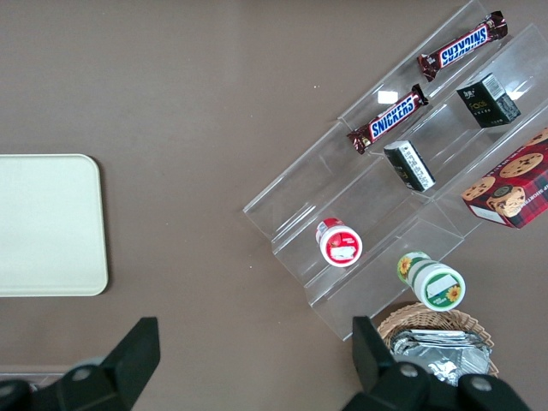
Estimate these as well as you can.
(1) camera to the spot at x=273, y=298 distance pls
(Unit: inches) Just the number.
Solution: 25.2
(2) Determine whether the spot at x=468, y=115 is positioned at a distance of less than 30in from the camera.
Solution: Yep.
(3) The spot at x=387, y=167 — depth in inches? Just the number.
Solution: 23.5
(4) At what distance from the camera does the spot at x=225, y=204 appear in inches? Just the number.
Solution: 24.3
